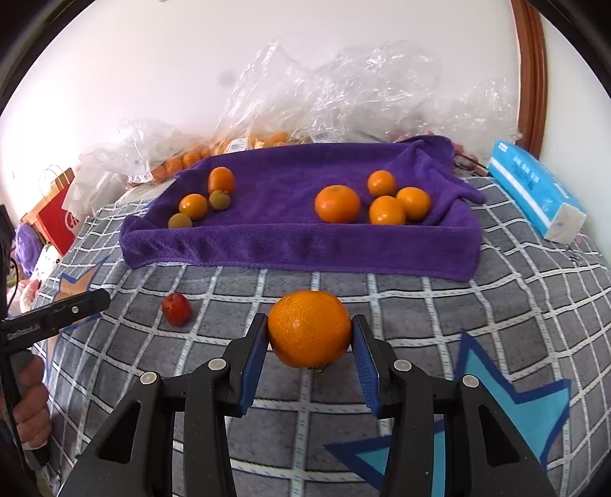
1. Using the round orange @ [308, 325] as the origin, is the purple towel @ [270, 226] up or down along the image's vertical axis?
up
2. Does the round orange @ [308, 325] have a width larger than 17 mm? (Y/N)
Y
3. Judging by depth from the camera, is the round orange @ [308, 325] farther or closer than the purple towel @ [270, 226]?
closer
